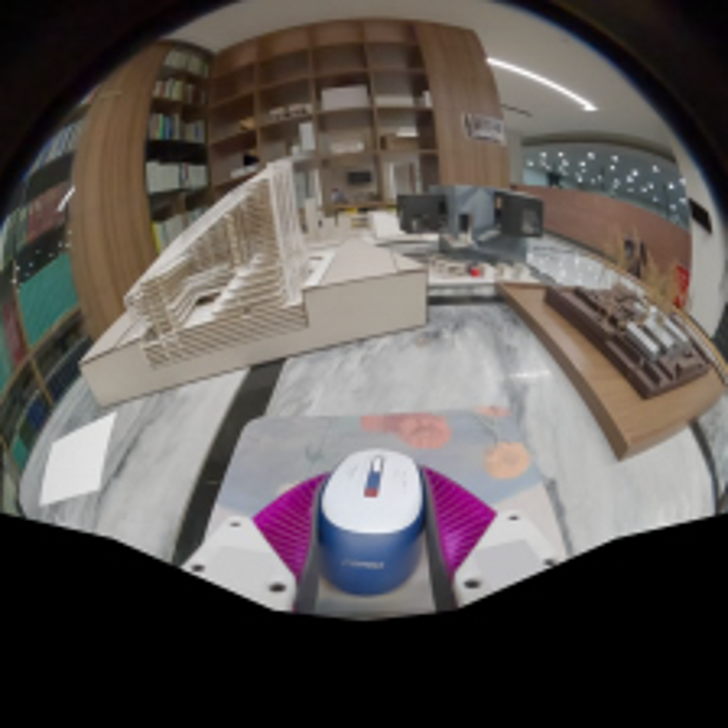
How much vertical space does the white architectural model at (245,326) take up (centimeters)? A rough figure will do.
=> 23 cm
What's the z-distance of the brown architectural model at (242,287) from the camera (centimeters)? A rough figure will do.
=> 31 cm
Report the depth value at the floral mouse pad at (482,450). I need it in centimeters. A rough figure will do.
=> 22 cm
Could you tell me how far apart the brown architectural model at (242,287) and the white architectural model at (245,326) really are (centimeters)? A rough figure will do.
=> 5 cm
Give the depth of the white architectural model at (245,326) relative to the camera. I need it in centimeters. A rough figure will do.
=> 33 cm
